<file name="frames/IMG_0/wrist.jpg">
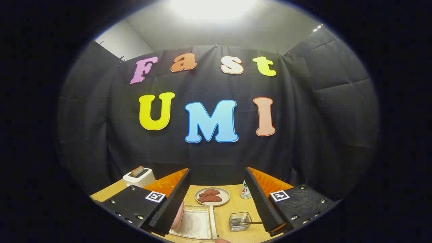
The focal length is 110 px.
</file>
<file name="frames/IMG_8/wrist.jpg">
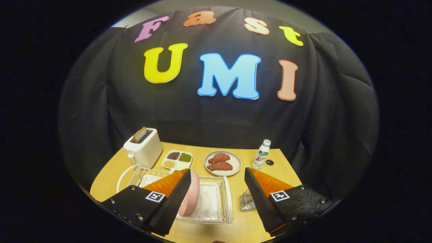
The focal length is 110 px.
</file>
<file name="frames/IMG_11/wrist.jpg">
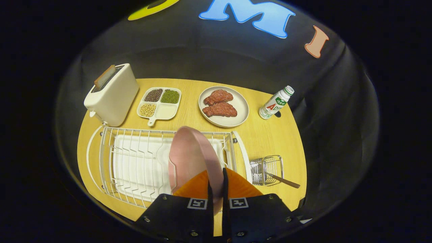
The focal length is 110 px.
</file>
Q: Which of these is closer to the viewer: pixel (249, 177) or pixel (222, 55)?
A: The nearer to the camera, of pixel (249, 177) and pixel (222, 55), is pixel (249, 177).
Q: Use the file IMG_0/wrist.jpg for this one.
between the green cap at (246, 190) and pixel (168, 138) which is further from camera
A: Of the two, the green cap at (246, 190) and pixel (168, 138), the farther is pixel (168, 138).
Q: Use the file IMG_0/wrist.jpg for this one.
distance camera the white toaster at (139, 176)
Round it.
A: The camera sees the white toaster at (139, 176) at a depth of 42 cm.
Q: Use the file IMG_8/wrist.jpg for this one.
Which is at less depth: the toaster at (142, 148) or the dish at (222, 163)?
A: Of the two, the toaster at (142, 148) and the dish at (222, 163), the one nearest the camera is the toaster.
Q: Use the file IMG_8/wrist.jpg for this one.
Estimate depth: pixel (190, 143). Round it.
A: In camera coordinates, pixel (190, 143) has a depth of 72 cm.
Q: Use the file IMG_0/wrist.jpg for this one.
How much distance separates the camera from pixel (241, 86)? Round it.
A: The distance between the lens and pixel (241, 86) is 71 cm.
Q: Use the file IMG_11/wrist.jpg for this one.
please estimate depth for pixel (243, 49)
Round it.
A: From the lens, pixel (243, 49) is about 33 cm away.
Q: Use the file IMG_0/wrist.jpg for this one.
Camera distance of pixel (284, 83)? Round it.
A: From the lens, pixel (284, 83) is about 74 cm away.
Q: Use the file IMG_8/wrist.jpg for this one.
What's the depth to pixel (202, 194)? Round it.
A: Pixel (202, 194) is at a depth of 37 cm.
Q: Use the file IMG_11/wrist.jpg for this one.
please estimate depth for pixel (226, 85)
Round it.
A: Pixel (226, 85) appears at a camera distance of 51 cm.
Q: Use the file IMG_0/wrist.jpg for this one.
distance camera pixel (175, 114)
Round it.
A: As far as I can tell, pixel (175, 114) is 69 cm from the camera.
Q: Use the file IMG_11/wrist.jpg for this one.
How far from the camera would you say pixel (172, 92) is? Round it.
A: As far as I can tell, pixel (172, 92) is 39 cm from the camera.
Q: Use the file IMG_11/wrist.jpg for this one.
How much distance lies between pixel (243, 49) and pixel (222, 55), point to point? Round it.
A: The vector from pixel (243, 49) to pixel (222, 55) has a length of 9 cm.
